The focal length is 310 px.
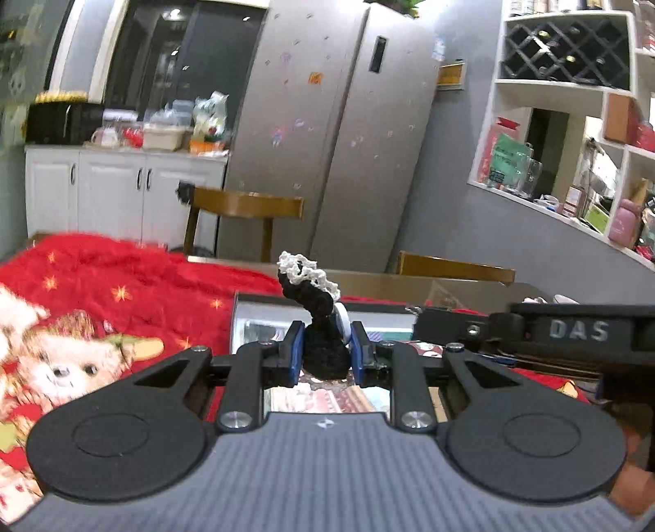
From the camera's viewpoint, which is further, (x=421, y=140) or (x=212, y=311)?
(x=421, y=140)

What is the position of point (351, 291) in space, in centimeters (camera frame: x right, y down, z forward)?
(4.2, 6.1, 55.3)

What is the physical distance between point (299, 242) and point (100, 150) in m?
1.267

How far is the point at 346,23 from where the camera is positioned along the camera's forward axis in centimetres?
112.1

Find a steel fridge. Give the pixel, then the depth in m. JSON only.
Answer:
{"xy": [335, 135], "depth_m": 1.350}

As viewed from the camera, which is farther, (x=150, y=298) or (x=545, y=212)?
(x=545, y=212)

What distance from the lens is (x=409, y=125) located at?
1440 millimetres

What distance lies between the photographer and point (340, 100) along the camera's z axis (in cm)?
128.4

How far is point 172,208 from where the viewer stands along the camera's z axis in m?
1.568

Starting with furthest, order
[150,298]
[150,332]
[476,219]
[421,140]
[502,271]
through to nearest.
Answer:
[421,140] > [476,219] > [502,271] > [150,298] > [150,332]

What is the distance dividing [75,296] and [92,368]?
5.53 inches

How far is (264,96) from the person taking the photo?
1.176m

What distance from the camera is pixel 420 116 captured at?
1.435 meters

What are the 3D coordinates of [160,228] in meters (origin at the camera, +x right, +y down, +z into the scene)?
(-0.972, -0.172, 1.591)

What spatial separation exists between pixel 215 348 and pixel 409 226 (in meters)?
1.519

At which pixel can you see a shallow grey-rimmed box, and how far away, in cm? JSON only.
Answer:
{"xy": [241, 327], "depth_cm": 34.5}

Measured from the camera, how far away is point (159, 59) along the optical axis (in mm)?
1567

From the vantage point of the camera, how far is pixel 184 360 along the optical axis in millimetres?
86

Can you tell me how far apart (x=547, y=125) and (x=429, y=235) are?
87.2cm
